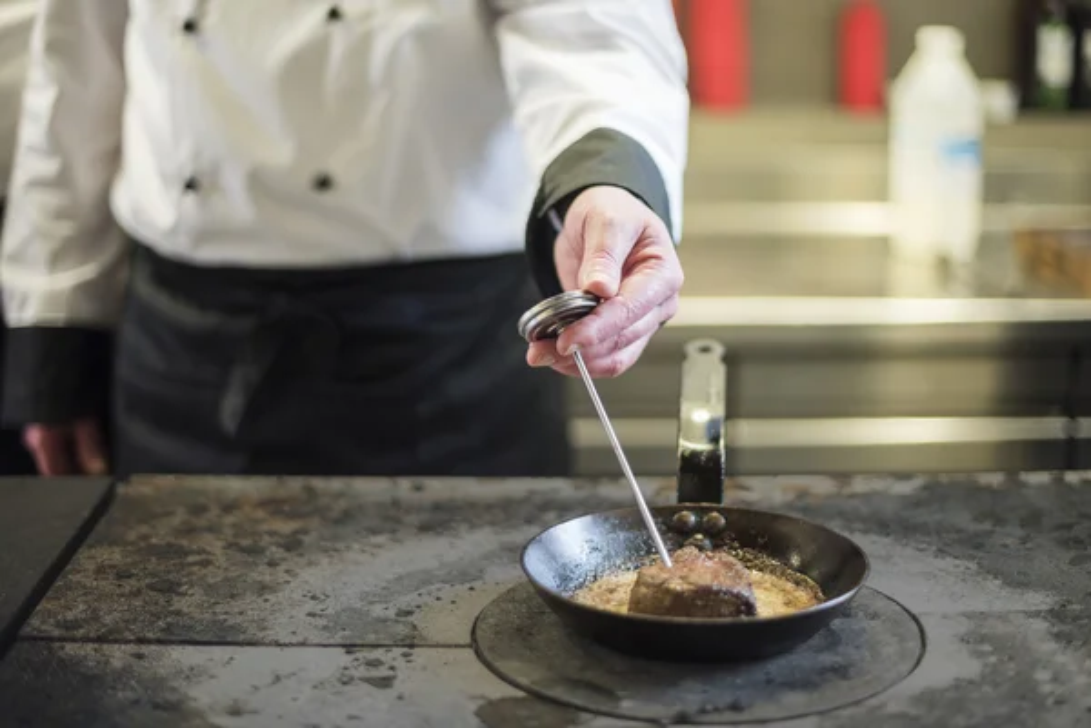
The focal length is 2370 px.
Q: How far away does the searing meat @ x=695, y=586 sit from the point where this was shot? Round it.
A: 1.4 m.
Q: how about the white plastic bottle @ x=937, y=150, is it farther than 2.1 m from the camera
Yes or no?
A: Yes.
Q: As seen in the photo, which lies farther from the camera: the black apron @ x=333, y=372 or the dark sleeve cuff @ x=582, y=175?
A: The black apron.
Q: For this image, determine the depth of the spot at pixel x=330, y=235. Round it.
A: 1.9 m.
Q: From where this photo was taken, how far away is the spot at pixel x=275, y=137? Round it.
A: 1.9 m.
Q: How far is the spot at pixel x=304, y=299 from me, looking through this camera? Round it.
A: 2.0 m.
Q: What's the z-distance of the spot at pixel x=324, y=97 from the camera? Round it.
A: 1.9 m.
